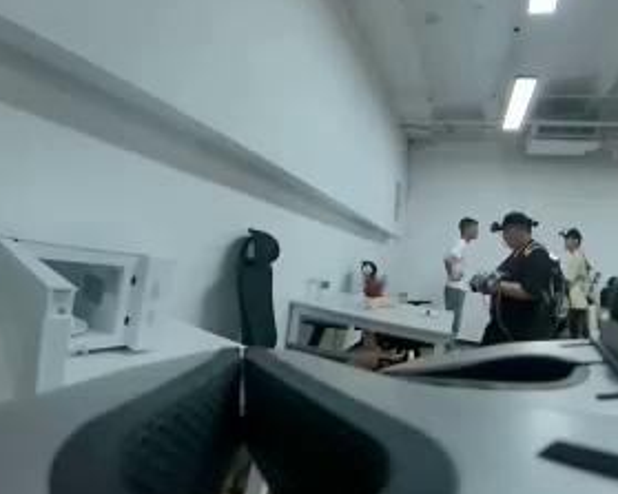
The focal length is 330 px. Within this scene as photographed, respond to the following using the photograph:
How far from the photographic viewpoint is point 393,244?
4978 mm

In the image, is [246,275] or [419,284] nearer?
[246,275]

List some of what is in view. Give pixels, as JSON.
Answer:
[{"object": "microwave", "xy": [78, 289]}]

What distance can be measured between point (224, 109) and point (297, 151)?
2.077ft

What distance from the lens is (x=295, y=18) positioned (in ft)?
5.114

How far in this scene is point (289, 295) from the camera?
7.098 feet

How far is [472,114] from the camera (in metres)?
4.289

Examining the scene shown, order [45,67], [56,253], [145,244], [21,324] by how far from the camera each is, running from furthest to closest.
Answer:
[145,244] → [45,67] → [56,253] → [21,324]

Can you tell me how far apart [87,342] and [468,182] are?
5.310 m

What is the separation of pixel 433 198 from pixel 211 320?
439.8 cm

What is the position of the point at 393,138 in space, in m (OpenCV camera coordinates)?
(1.069, -1.310, 3.991)

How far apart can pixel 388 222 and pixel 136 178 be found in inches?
134.54

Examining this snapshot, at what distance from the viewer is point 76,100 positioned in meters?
0.747

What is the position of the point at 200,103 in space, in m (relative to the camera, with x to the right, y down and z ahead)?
(-0.363, -0.488, 1.020)

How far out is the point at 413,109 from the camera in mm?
4098

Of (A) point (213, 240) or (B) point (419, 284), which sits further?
(B) point (419, 284)

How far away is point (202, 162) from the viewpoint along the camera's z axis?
1.288 metres

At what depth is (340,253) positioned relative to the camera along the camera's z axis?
2954 millimetres
